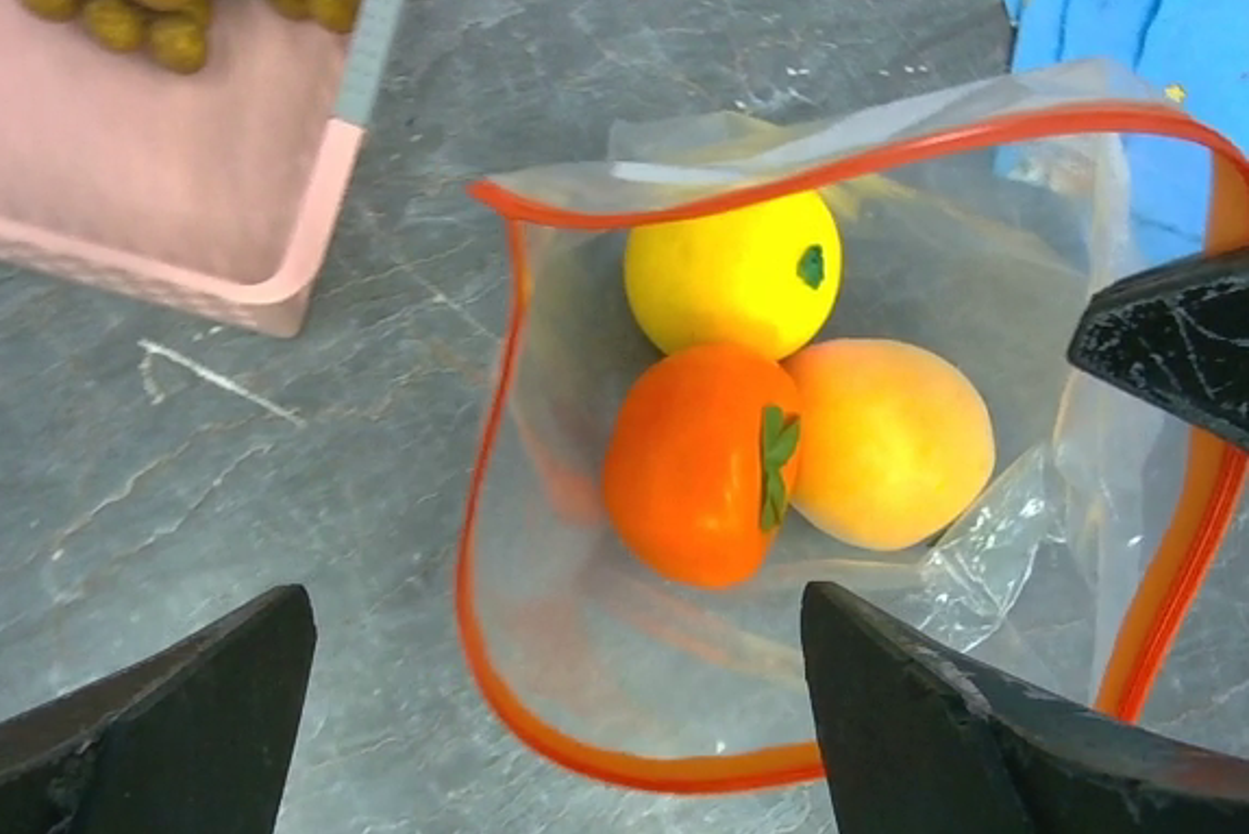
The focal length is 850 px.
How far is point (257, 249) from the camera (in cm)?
33.5
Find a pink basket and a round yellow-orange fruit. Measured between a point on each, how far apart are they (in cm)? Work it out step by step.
Pink basket: at (18, 144), depth ≈ 32.1 cm
Round yellow-orange fruit: at (897, 456), depth ≈ 30.1 cm
Gap across the image ≈ 34.8 cm
Depth gap = 32.1 - 30.1 = 2.0 cm
Distance = √(gap across the image² + depth gap²) = √(34.8² + 2.0²) = 34.9 cm
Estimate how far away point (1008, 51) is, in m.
0.411
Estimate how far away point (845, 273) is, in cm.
38.5
